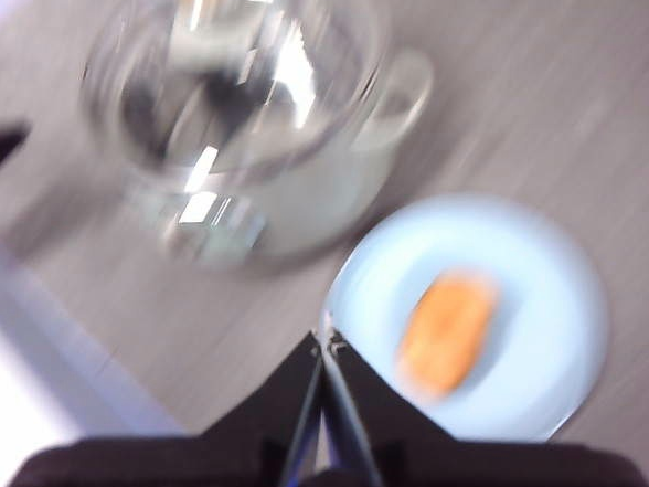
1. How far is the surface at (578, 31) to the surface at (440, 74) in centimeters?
14.7 cm
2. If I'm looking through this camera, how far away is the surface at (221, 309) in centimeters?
44.9 cm
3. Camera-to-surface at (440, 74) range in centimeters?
53.3 cm
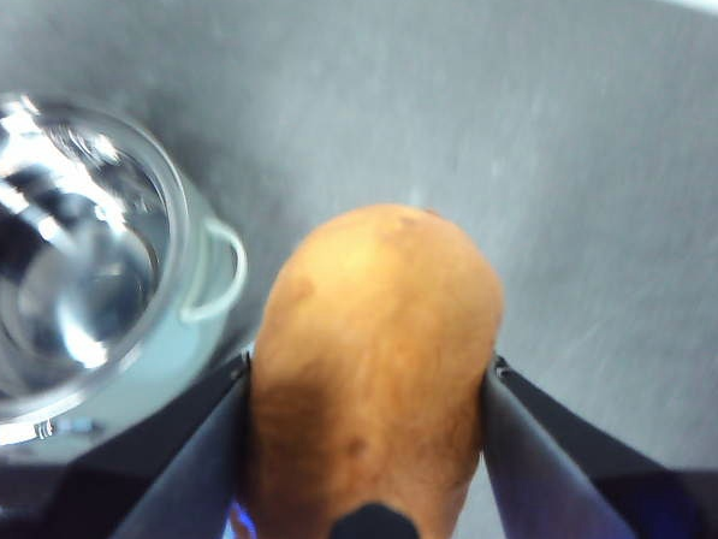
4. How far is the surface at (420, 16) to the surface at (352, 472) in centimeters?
57.0 cm
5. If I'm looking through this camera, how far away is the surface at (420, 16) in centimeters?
57.1 cm
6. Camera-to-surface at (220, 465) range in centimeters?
10.5 cm
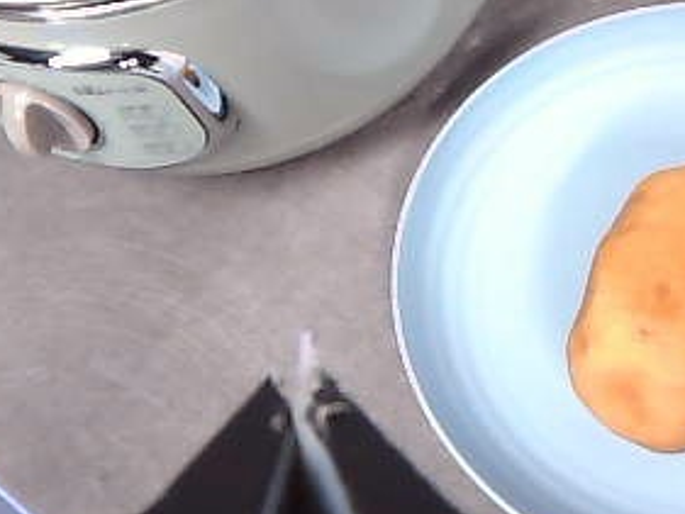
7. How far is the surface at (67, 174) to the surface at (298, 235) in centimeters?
11.0 cm
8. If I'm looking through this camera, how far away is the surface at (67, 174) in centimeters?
46.5 cm
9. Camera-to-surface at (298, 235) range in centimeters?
43.0 cm
